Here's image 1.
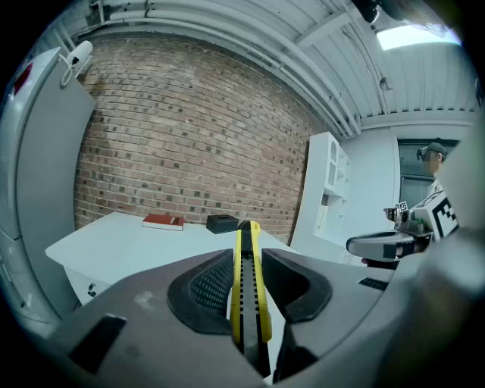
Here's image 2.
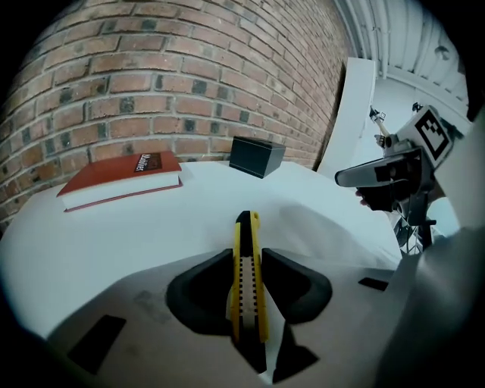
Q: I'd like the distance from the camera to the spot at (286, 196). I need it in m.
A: 0.266
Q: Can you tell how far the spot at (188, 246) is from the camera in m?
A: 0.117
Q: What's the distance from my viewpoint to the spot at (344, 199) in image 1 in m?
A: 1.441
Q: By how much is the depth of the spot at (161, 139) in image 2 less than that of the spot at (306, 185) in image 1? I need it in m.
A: 0.947
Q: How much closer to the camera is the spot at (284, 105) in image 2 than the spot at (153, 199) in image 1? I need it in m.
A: 0.216
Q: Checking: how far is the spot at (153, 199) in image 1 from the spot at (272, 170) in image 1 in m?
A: 1.019
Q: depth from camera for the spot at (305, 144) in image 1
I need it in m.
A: 1.305
